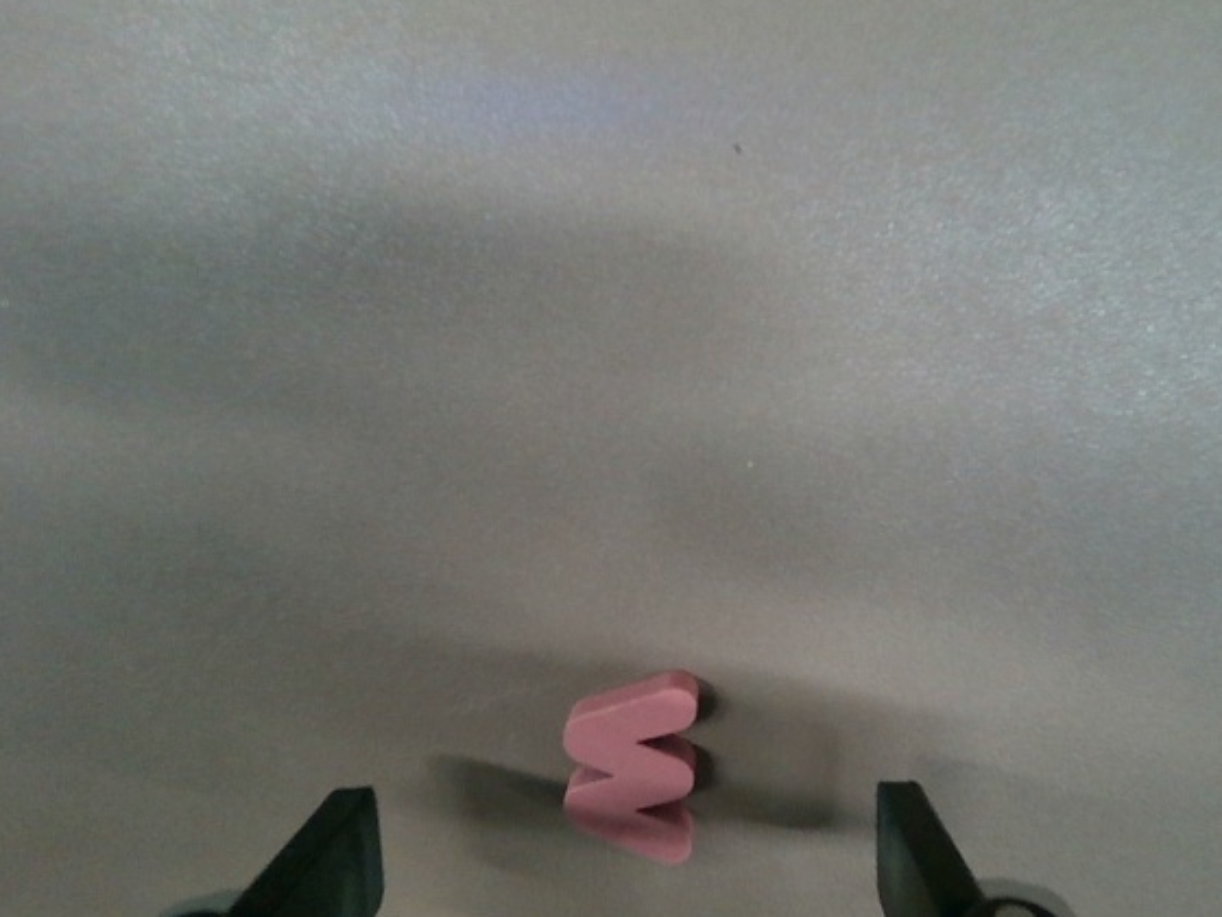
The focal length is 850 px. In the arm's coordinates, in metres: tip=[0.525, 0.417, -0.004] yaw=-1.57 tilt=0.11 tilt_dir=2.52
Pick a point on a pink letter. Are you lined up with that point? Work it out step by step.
Pink letter: pixel (633, 765)
Spot straight below the gripper: (629, 795)
Gap right in the picture ≈ 0.002 m
Gap up in the picture ≈ 0.011 m
Picture right, in the arm's axes = (cos(yaw), sin(yaw)) = (cos(-1.57), sin(-1.57)) = (0.001, -1.000)
Picture up, in the arm's axes = (-sin(yaw), cos(yaw)) = (1.000, 0.001)
Move = gap right × picture right + gap up × picture up = 0.002 × (0.001, -1.000) + 0.011 × (1.000, 0.001) = (0.011, -0.002) m
Target = tip + move = (0.525, 0.417) + (0.011, -0.002) = (0.536, 0.415) m
Length of the move = √(0.011² + (-0.002)²) = 0.011 m
Lined up (within 0.02 m)? 0.011 < 0.02, so yes
